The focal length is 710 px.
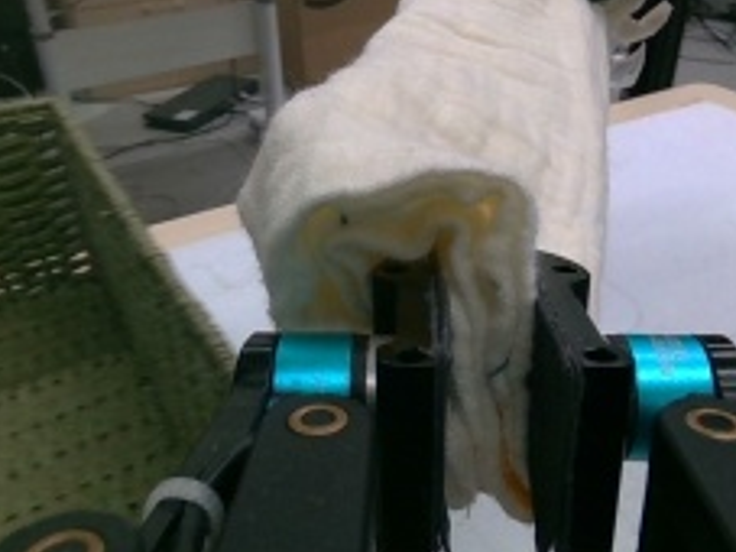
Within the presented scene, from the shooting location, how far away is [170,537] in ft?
0.203

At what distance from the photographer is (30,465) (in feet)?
1.069

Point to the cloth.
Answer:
[449,144]

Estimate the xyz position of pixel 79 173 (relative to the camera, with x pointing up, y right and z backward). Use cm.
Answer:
(5.1, -14.3, -35.8)

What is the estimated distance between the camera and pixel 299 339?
0.088 m

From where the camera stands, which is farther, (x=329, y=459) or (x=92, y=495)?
(x=92, y=495)

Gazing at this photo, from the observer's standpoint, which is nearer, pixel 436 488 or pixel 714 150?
pixel 436 488

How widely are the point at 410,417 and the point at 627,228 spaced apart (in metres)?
0.456

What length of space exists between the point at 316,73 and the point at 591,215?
245.2 centimetres

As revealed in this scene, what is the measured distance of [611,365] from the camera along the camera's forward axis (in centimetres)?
7.7

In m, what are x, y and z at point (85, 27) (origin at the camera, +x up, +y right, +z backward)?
(0.620, -0.703, -1.793)

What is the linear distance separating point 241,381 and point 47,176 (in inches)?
14.45

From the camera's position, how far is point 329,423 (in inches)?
2.77

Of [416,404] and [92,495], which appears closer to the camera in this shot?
[416,404]

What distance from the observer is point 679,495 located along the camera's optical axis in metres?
0.064

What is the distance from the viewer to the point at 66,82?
1.817 metres

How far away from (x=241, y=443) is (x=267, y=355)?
1.5 cm

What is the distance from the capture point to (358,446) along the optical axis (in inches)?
2.61
